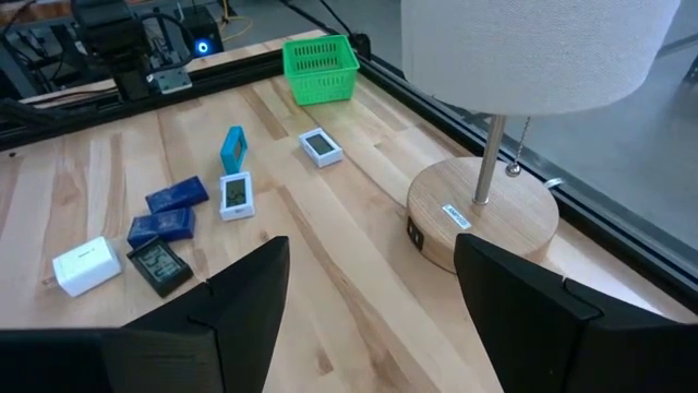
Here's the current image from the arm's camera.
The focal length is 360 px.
Question: How should the jaws travel relative to themselves to get to the white charger block @ (85, 266)? Roughly is fine. Reply in plain English.
Answer: The fingertips need to go 0.25 meters to the left, 0.12 meters down and 0.18 meters forward.

Question: Is the small white display @ (321, 147) at a distance of less than 0.2 meters from the tips of the gripper fingers? Answer yes or no.
Answer: no

